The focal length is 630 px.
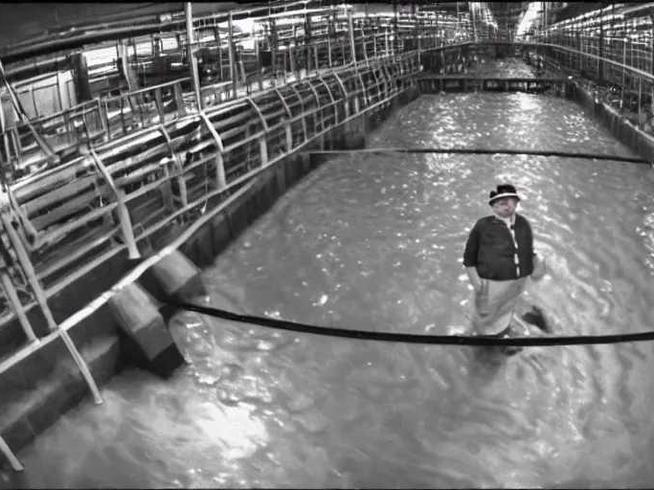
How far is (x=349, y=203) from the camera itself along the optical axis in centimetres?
807

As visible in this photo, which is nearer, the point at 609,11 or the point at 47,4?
the point at 47,4

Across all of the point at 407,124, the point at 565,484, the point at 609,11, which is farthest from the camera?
the point at 609,11

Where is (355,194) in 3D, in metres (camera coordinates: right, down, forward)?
(0.38, -0.67, 8.42)

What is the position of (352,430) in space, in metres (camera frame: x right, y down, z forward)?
(0.16, 1.14, 3.87)

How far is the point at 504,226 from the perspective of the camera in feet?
14.4

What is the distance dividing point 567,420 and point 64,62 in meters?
6.29

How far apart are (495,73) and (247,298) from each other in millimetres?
26753

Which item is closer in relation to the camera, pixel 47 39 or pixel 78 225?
pixel 78 225

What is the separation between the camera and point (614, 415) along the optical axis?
397cm

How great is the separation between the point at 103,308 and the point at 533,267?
3.09 metres

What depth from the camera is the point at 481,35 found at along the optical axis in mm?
52350

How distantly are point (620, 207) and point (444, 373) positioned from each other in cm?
440

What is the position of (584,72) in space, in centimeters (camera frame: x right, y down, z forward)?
(793, -532, 1946)

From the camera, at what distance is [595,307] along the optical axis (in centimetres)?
527

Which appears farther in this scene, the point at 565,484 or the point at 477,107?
the point at 477,107

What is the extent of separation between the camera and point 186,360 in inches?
181

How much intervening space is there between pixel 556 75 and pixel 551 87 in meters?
5.84

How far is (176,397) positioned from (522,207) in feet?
16.9

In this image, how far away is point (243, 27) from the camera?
13.8 m

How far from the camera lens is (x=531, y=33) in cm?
4602

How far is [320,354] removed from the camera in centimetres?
468

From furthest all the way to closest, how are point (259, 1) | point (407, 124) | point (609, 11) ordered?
point (609, 11) > point (407, 124) > point (259, 1)
